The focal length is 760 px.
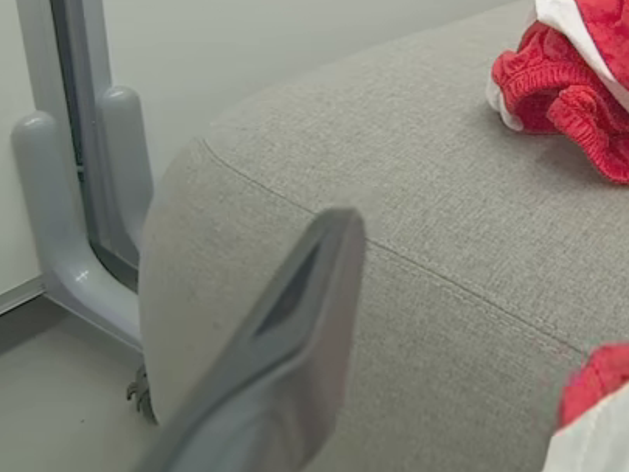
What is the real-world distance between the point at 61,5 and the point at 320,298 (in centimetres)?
70.1

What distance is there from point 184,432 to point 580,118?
1.098 ft

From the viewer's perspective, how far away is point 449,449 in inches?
14.37

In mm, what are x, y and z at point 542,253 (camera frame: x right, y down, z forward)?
(109, 9, 356)

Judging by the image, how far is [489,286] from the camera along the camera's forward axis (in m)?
0.356

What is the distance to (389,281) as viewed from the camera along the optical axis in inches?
15.17

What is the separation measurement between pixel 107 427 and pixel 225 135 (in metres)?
0.373

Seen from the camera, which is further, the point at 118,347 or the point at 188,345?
the point at 118,347

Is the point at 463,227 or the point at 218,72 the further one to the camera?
the point at 218,72

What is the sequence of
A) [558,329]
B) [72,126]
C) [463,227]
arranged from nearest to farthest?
[558,329] < [463,227] < [72,126]

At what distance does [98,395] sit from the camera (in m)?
0.804

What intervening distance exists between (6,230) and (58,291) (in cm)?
8.0

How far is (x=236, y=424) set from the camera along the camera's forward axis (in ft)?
0.253

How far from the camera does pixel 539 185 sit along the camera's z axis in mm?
392

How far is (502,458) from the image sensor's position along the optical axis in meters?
0.343

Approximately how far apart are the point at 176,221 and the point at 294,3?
0.472 metres

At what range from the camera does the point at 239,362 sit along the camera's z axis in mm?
83

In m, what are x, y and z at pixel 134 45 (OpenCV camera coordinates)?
(-0.164, -0.182, 0.782)

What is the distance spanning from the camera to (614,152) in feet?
1.259

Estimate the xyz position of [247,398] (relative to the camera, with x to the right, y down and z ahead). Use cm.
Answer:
(-0.6, 1.5, 7.9)

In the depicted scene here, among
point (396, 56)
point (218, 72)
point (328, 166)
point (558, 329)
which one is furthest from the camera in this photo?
point (218, 72)

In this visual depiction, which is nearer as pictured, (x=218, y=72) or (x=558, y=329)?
(x=558, y=329)
